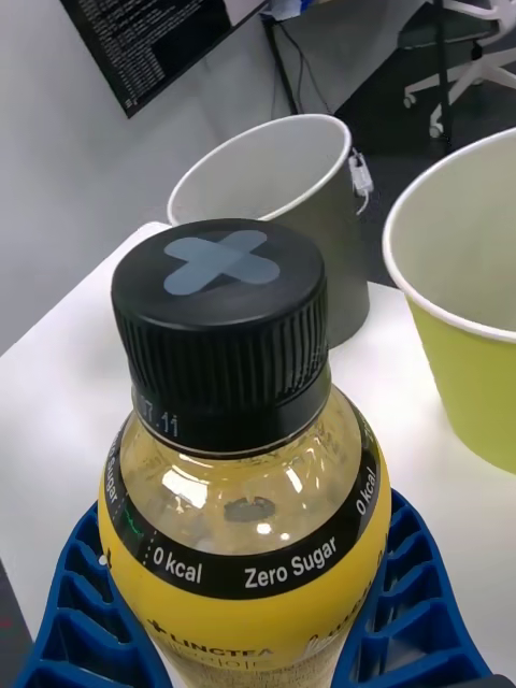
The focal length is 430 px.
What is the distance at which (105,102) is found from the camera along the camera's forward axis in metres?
1.69

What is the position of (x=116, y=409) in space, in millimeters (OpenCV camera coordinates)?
(-214, 95, 659)

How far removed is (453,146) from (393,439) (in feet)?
6.60

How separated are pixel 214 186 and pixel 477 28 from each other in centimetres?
206.9

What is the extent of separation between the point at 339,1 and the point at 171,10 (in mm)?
1428

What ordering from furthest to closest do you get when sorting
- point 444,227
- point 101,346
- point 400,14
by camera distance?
point 400,14 > point 101,346 > point 444,227

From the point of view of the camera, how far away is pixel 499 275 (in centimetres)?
40.2

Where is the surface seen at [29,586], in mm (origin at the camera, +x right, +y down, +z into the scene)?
(-276, 294, 515)

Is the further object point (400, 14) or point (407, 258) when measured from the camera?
point (400, 14)

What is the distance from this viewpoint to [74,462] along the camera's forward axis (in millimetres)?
619

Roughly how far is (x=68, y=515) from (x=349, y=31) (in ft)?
9.79

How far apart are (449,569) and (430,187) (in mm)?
318

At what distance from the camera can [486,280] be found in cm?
40.4

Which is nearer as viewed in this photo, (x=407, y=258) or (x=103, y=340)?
(x=407, y=258)

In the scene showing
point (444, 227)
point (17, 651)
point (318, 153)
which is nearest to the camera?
point (444, 227)

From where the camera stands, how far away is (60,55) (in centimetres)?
152.0

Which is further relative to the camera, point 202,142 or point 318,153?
point 202,142

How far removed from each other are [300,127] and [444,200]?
23.2 centimetres

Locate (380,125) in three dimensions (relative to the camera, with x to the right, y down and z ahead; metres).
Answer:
(0.717, -1.265, 2.378)

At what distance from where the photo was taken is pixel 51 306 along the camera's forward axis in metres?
1.81

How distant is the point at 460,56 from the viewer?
7.326 feet

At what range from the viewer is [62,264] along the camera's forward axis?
1.78 m

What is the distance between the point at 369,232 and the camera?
184.1 cm
